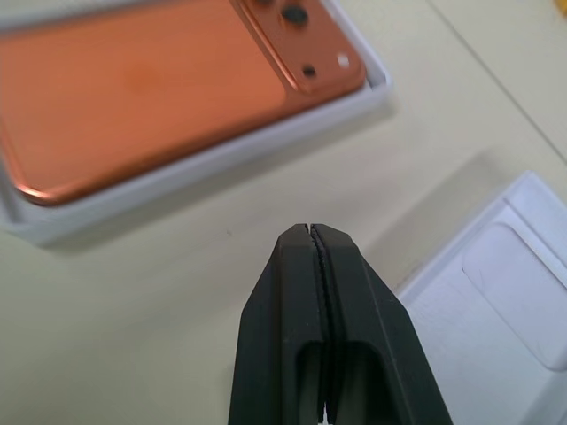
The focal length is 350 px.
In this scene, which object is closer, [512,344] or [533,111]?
[512,344]

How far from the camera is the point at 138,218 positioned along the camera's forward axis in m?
0.151

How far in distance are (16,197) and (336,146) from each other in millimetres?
147

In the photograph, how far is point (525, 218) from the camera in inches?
7.55

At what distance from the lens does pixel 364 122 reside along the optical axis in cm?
19.6

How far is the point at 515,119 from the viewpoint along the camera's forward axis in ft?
0.748

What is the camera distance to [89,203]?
0.478ft

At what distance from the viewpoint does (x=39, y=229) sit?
0.459ft

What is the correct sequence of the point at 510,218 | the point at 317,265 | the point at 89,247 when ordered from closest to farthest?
the point at 317,265, the point at 89,247, the point at 510,218

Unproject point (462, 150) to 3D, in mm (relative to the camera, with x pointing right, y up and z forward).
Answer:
(110, 37, 207)

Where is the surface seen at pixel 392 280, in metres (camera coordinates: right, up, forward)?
(0.054, -0.032, 0.164)

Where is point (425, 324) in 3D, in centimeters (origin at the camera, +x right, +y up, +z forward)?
(6.6, -5.1, 15.6)

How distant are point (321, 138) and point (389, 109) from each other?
5.1 centimetres

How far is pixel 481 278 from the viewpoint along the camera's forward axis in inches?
6.74

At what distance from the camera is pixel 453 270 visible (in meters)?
0.170

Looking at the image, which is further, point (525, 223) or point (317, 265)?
point (525, 223)

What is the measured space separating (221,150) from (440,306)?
0.414ft

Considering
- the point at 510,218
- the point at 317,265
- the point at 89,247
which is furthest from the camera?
the point at 510,218

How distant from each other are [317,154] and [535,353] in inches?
5.58

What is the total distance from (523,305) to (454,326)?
4.3 cm

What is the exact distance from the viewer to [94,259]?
142 mm

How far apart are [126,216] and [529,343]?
0.195 meters

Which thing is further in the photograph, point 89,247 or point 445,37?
point 445,37
